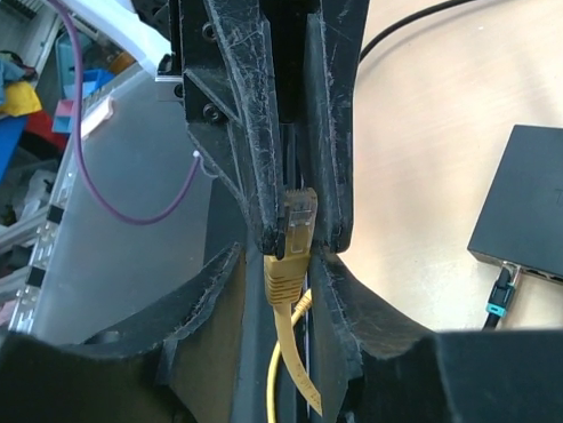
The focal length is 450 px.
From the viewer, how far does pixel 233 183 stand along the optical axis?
146mm

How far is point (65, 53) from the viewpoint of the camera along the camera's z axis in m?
2.343

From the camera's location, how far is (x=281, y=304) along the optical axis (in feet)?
0.495

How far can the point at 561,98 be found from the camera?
0.328 meters

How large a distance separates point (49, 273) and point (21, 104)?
1.389 metres

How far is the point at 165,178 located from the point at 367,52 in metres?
0.325

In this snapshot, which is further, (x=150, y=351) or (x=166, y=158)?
(x=166, y=158)

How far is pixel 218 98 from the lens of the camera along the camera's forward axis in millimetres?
151

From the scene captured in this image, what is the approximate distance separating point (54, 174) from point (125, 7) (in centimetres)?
217.3

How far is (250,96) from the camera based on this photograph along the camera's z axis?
12.0 centimetres

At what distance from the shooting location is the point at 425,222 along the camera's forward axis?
0.359m

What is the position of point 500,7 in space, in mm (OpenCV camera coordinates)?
(201, -187, 397)

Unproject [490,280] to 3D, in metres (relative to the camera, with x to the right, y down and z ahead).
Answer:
(0.144, 0.048, 0.309)

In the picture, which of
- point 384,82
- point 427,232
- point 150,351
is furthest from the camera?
point 384,82

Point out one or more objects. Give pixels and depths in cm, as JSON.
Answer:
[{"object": "plug", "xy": [294, 223], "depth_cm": 12.5}]

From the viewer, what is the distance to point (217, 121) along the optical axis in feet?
0.550

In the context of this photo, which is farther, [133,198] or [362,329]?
[133,198]

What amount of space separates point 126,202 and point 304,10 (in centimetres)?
58.4
